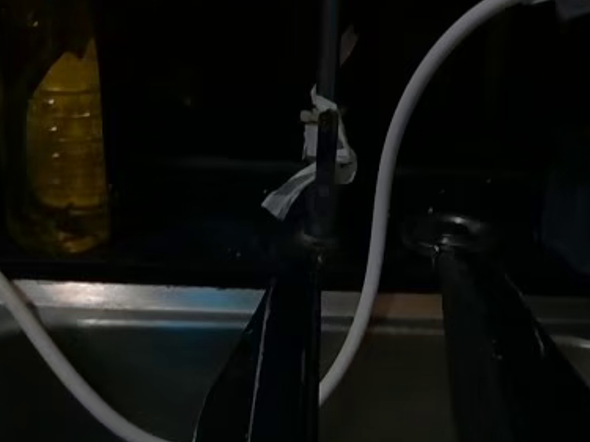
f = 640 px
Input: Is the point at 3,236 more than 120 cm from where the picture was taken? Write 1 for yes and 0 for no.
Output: 0
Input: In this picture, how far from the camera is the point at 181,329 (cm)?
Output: 47.2 cm
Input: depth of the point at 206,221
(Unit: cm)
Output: 55.7 cm
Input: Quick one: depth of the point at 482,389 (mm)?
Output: 78 mm
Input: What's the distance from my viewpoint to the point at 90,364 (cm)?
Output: 47.6 cm
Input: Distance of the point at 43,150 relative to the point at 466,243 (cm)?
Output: 33.6 cm
